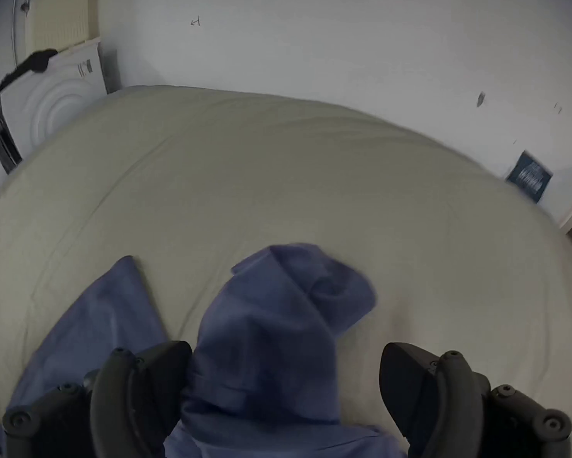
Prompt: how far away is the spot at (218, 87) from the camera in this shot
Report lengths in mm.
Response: Approximately 699 millimetres.

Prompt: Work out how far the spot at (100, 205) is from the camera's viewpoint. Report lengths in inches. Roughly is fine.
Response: The spot at (100, 205) sits about 9 inches away.

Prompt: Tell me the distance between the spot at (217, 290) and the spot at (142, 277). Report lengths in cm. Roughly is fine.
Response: roughly 8 centimetres

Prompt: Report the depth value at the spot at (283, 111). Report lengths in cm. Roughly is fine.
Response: Its depth is about 47 centimetres.

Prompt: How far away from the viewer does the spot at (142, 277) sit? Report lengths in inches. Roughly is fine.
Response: Around 7 inches.

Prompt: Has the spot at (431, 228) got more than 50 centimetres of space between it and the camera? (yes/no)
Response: no

